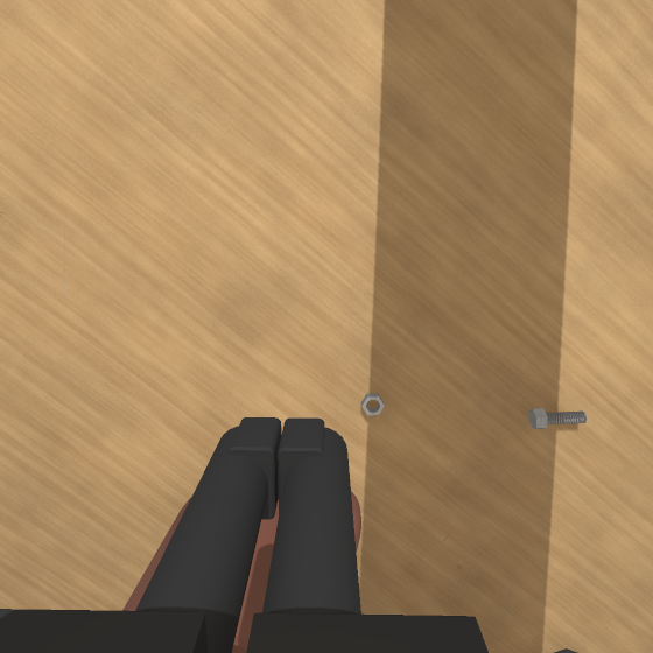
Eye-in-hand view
depth of the bolt at (554, 418)
(A) 4.1in (B) 8.2in
-> B
Say the depth of the nut at (376, 409).
(A) 31.1in (B) 13.0in (C) 20.1in (D) 8.4in
-> D
In this photo, does the point at (497, 612) lie less than 20in from the point the shot was taken from?
(A) No (B) Yes
-> B
How far do you reckon the nut at (376, 409) is from the point at (497, 612)?
(A) 2.6in (B) 5.4in (C) 24.3in (D) 11.5in
-> B
